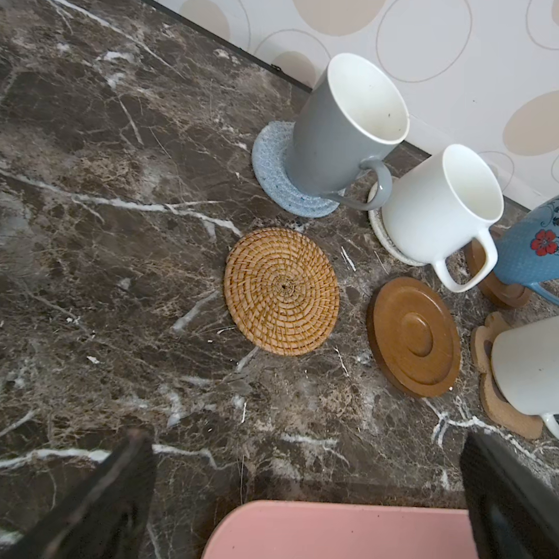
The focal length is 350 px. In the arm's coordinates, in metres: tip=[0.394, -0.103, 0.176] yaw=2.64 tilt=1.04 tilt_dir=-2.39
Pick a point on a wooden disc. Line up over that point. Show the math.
Wooden disc: at (409, 320)
Going straight down, the gripper lands at: (181, 462)
Error right in the image ≈ 0.199 m
Error up in the image ≈ 0.115 m
Image right, in the arm's axes = (cos(yaw), sin(yaw)) = (cos(2.64), sin(2.64)) = (-0.877, 0.481)
Image up, in the arm's axes = (-sin(yaw), cos(yaw)) = (-0.481, -0.877)
Move = error right * image right + error up * image up = 0.199 * (-0.877, 0.481) + 0.115 * (-0.481, -0.877) = (-0.230, -0.005) m
Target = tip + move = (0.394, -0.103) + (-0.230, -0.005) = (0.164, -0.108) m
Distance to move = sqrt((-0.230)^2 + (-0.005)^2) = 0.230 m
Lined up to begin with (within 0.02 m)? 0.230 >= 0.02, so no
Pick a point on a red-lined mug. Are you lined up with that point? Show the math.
Red-lined mug: at (556, 372)
Going straight down, the gripper lands at: (181, 462)
Error right in the image ≈ 0.305 m
Error up in the image ≈ 0.063 m
Image right, in the arm's axes = (cos(yaw), sin(yaw)) = (cos(2.64), sin(2.64)) = (-0.877, 0.481)
Image up, in the arm's axes = (-sin(yaw), cos(yaw)) = (-0.481, -0.877)
Move = error right * image right + error up * image up = 0.305 * (-0.877, 0.481) + 0.063 * (-0.481, -0.877) = (-0.298, 0.091) m
Target = tip + move = (0.394, -0.103) + (-0.298, 0.091) = (0.096, -0.012) m
Distance to move = sqrt((-0.298)^2 + 0.091^2) = 0.312 m
Lined up (within 0.02 m)? 0.312 >= 0.02, so no
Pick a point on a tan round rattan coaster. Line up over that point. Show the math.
Tan round rattan coaster: at (279, 283)
Going straight down, the gripper lands at: (181, 462)
Error right in the image ≈ 0.059 m
Error up in the image ≈ 0.124 m
Image right, in the arm's axes = (cos(yaw), sin(yaw)) = (cos(2.64), sin(2.64)) = (-0.877, 0.481)
Image up, in the arm's axes = (-sin(yaw), cos(yaw)) = (-0.481, -0.877)
Move = error right * image right + error up * image up = 0.059 * (-0.877, 0.481) + 0.124 * (-0.481, -0.877) = (-0.111, -0.080) m
Target = tip + move = (0.394, -0.103) + (-0.111, -0.080) = (0.283, -0.183) m
Distance to move = sqrt((-0.111)^2 + (-0.080)^2) = 0.137 m
Lined up to begin with (within 0.02 m)? 0.137 >= 0.02, so no
